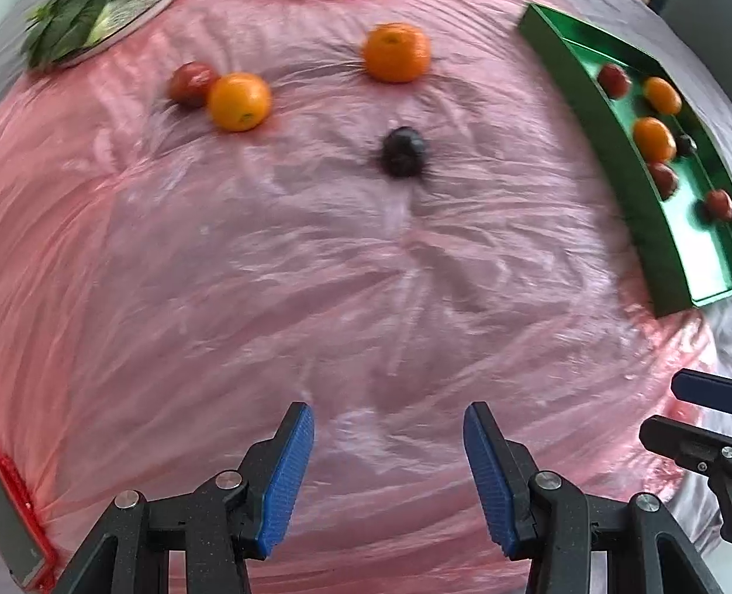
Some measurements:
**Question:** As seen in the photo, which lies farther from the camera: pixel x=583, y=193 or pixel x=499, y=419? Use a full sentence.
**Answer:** Of pixel x=583, y=193 and pixel x=499, y=419, the more distant from the viewpoint is pixel x=583, y=193.

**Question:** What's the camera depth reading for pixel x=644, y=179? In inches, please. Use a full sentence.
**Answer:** From where the picture was taken, pixel x=644, y=179 is about 6.9in away.

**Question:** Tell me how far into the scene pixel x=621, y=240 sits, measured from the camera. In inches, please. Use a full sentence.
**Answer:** The estimated depth of pixel x=621, y=240 from the camera is 7.6in.

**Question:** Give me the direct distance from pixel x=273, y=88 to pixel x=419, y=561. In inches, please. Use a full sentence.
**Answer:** The straight-line distance between pixel x=273, y=88 and pixel x=419, y=561 is 10.9in.

